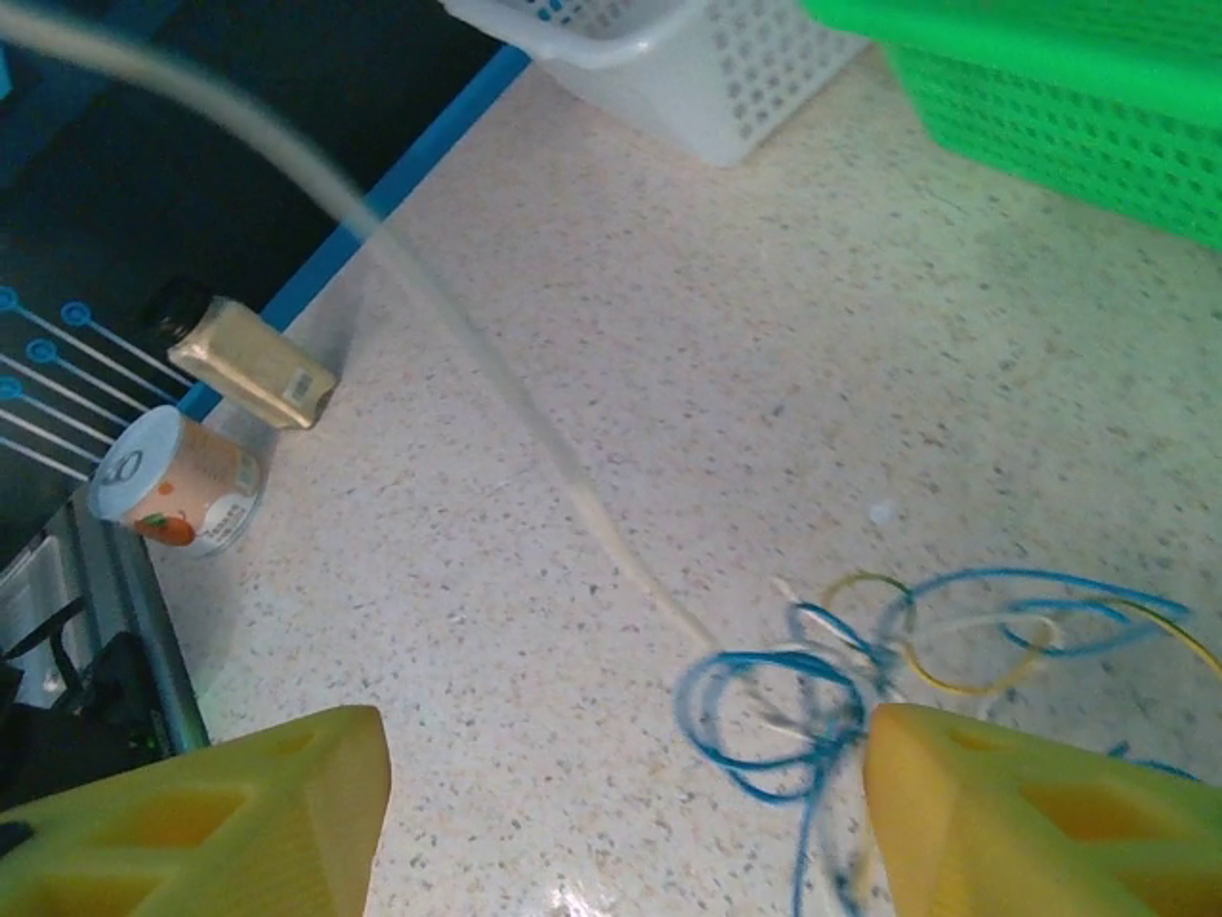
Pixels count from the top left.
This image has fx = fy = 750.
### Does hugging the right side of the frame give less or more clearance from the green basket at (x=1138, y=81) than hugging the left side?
less

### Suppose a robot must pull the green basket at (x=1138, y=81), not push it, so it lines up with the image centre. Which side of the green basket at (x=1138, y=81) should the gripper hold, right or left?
left

